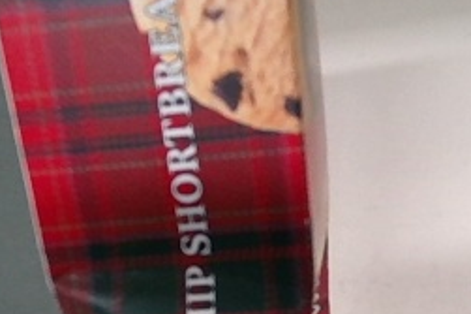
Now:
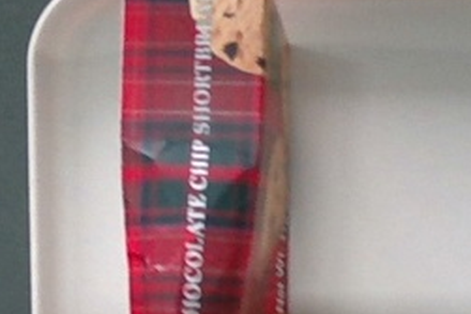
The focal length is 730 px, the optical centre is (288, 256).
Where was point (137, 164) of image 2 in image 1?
moved
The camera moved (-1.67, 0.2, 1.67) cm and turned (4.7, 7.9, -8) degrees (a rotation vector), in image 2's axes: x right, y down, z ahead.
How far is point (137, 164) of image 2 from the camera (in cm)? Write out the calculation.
In image 1: it moved, so can't triangulate
Estimated depth ~ 16.0 cm
